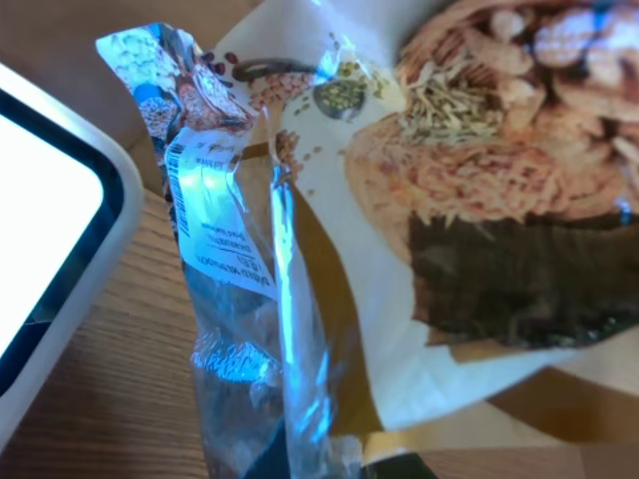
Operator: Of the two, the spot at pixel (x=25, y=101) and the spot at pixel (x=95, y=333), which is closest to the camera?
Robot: It looks like the spot at pixel (x=25, y=101) is nearer.
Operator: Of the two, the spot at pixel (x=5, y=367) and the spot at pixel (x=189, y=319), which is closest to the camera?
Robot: It looks like the spot at pixel (x=5, y=367) is nearer.
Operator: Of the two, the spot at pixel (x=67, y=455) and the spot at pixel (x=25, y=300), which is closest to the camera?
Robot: It looks like the spot at pixel (x=25, y=300) is nearer.
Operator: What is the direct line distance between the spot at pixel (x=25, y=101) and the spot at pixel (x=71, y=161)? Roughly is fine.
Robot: roughly 21 mm
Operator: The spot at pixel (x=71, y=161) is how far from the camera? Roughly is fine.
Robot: It's 138 mm away.
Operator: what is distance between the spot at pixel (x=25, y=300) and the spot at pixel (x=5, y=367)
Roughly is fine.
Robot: It comes to 19 mm.
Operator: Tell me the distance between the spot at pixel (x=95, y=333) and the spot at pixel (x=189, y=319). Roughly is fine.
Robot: 49 mm
